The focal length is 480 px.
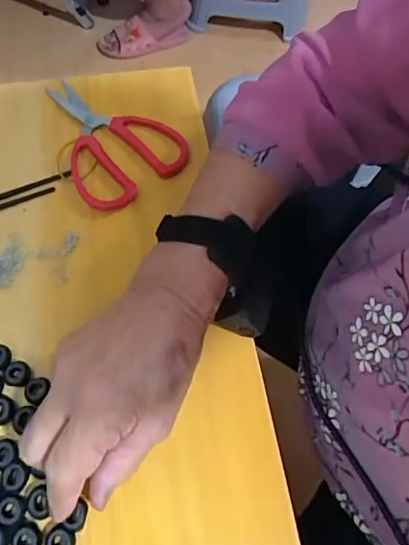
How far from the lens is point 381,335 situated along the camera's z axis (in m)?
0.33

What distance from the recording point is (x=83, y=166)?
42.8cm

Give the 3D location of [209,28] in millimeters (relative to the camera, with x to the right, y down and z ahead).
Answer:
(14, -658, 1198)

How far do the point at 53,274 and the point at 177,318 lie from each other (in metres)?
0.14

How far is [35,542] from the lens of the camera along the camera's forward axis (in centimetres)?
32.0

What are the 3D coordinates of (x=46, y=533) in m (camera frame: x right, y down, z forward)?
(-0.098, 0.152, 0.322)

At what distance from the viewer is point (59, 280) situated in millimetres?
386

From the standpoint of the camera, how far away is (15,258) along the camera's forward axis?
385 mm

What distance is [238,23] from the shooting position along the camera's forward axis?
1.21m

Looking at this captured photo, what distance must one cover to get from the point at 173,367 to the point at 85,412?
0.181 feet

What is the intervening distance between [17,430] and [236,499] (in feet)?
0.50

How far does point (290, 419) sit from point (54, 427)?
0.39 m

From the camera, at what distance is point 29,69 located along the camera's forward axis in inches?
46.06

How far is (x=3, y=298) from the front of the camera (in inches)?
14.73

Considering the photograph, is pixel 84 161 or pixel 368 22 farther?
pixel 84 161

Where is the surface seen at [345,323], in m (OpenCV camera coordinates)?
(0.096, 0.031, 0.365)

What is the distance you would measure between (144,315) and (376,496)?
0.682 feet

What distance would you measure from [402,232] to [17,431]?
276mm

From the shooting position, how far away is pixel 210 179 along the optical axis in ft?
1.12
